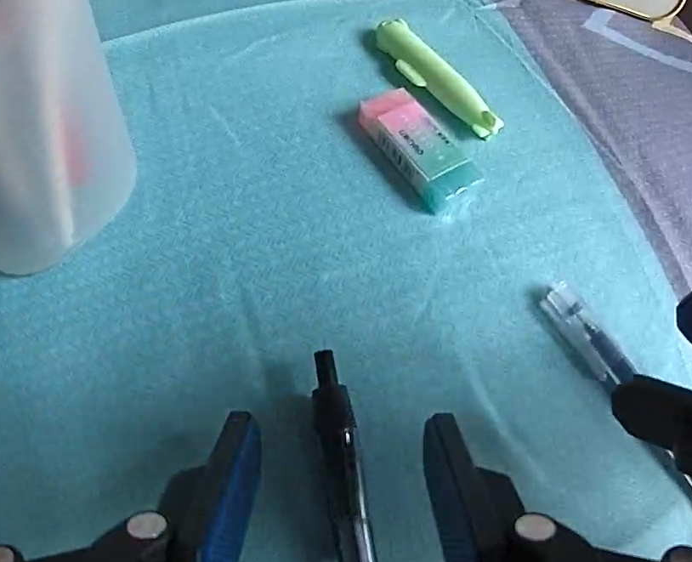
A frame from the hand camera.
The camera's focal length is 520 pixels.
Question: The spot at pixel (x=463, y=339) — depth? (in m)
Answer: 0.155

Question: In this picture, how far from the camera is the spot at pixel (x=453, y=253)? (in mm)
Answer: 168

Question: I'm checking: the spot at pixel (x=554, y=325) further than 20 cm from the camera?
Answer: no

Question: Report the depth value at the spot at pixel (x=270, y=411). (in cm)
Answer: 14.1

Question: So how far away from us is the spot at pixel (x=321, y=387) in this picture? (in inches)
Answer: 5.3

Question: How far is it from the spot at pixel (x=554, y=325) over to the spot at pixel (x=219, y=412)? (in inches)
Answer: 4.2

